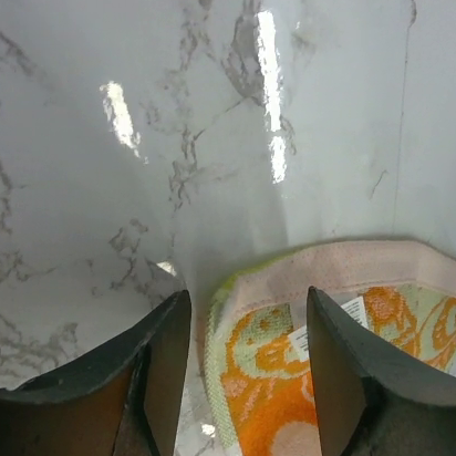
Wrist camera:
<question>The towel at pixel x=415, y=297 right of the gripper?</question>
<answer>Yes</answer>
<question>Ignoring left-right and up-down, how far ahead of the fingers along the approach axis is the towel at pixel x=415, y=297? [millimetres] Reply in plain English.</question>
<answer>The axial distance from the jaws to the towel at pixel x=415, y=297 is 46 millimetres.</answer>
